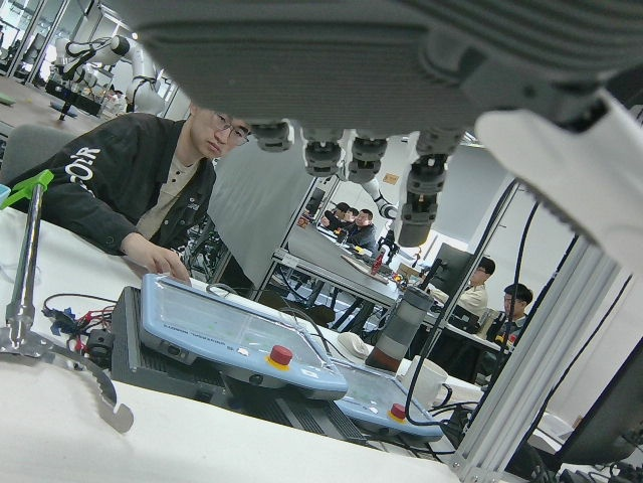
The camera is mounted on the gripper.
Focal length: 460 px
Is the spot at (550,169) more than 6.3 centimetres from where the picture was taken? (yes/no)
yes
What's the camera's distance to the spot at (82,406) (centimetres)?
About 37.3 centimetres from the camera.
Compute the depth of the spot at (160,207) in camera coordinates. Report lengths in centimetres.
Depth: 137.0 centimetres.
Need depth of the spot at (368,450) from the camera. Report lengths in centimetres.
54.8 centimetres or so.
Which has the larger distance to the camera, the spot at (109,148) or the spot at (405,467)?
The spot at (109,148) sits farther back.
Where along the depth axis is the spot at (138,201), counting from the camera (centimetres)?
The camera is 125.8 centimetres from the spot at (138,201).
how far is it the spot at (138,201) to the spot at (160,207)
Report lengths in centimetres.
roughly 11.4 centimetres
